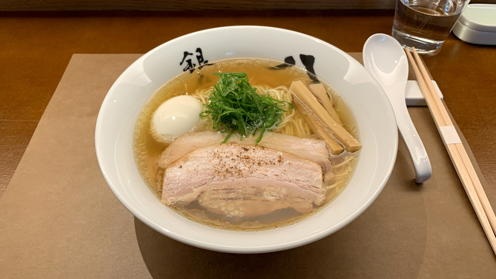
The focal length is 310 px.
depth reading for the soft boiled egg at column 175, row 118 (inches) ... 9.3
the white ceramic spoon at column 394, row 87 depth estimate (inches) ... 10.5
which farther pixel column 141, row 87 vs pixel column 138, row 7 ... pixel column 138, row 7
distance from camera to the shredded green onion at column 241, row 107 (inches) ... 9.3
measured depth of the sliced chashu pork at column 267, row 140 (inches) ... 9.3
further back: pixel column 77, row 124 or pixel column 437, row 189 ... pixel column 77, row 124
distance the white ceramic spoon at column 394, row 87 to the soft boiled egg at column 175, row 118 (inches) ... 7.2
